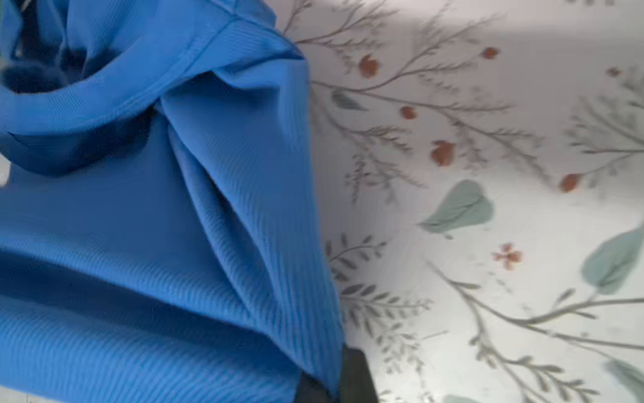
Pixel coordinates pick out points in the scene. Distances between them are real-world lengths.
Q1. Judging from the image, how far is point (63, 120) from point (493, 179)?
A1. approx. 221 mm

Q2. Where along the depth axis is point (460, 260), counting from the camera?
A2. approx. 186 mm

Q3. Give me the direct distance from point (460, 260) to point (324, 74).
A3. approx. 110 mm

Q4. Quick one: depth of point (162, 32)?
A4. approx. 190 mm

